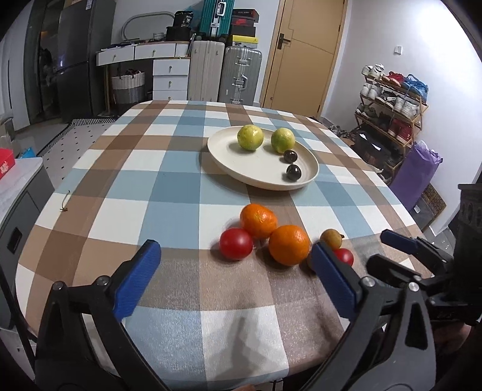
Depth from the camera, the red tomato seen at (235, 241) as reference: is the cream plate seen at (261, 168) farther or closer?
Answer:
Farther.
Camera-relative depth: does the orange seen at (290, 243) move closer or farther to get to the cream plate seen at (261, 168)?
Answer:
Farther.
With fingers that open to 1 cm, is the red tomato seen at (235, 241) too wide for the gripper to close around it? Reply YES or NO.
Answer:
YES.
For moving the cream plate seen at (261, 168) to the red tomato seen at (235, 241), state the direction in the image: up or down.
Answer:
Down.
The orange seen at (290, 243) stays where it is. Does the cream plate seen at (261, 168) need to move up or down in the image to get there?
Answer:
Down.
